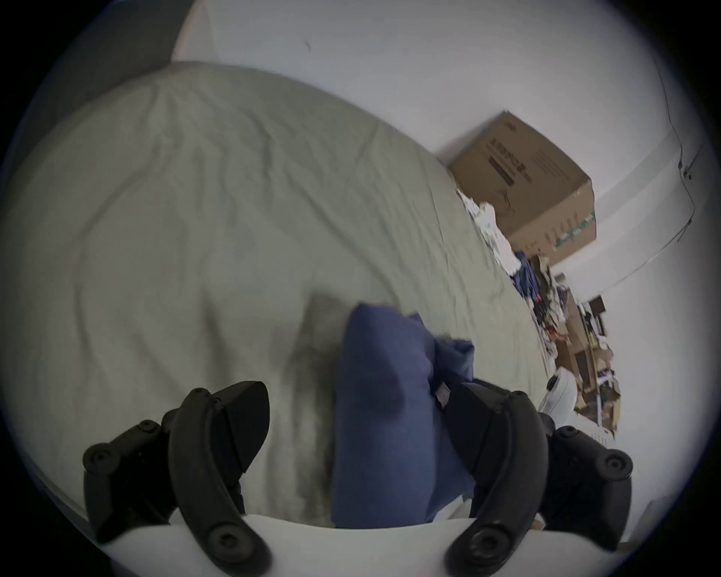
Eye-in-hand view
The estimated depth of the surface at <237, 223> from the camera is 18 centimeters.
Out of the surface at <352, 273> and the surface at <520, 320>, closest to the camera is the surface at <352, 273>.
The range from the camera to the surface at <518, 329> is 50 centimeters.
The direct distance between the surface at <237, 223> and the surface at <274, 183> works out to 8 centimeters.
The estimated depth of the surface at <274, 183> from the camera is 23 centimeters.
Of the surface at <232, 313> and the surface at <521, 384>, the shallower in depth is the surface at <232, 313>.
